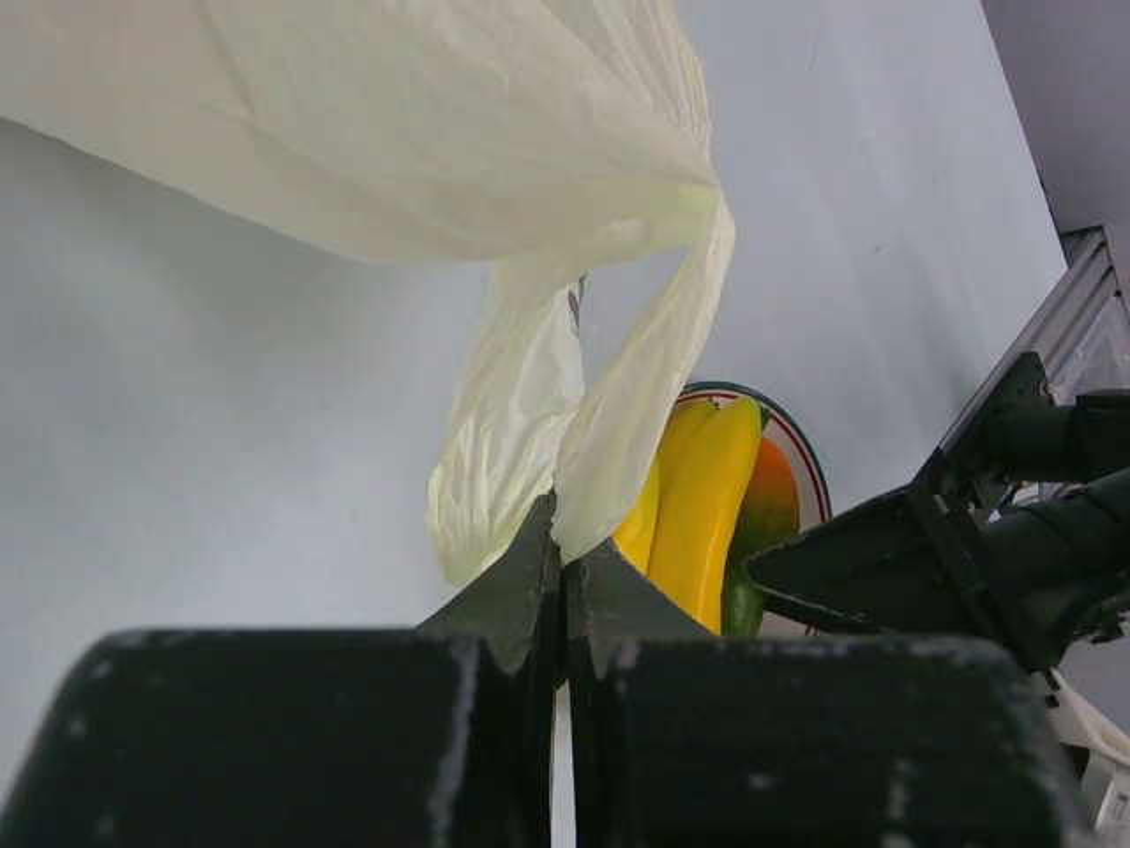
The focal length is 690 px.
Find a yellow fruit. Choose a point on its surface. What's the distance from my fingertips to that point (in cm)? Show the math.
Where the fingertips would meet: pixel (562, 511), depth: about 14.9 cm
Yellow fruit: pixel (700, 502), depth: about 31.8 cm
Ahead = object depth - fingertip depth = 31.8 - 14.9 = 16.9 cm
Right of the fingertips: about 6.1 cm
Down from the fingertips: about 1.6 cm
Straight-line distance = sqrt(ahead^2 + right^2 + down^2) = sqrt(16.9^2 + 6.1^2 + 1.6^2) = 18.0 cm
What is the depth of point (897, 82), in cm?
53.0
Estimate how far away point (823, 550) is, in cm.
30.5
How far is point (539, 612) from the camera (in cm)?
8.7
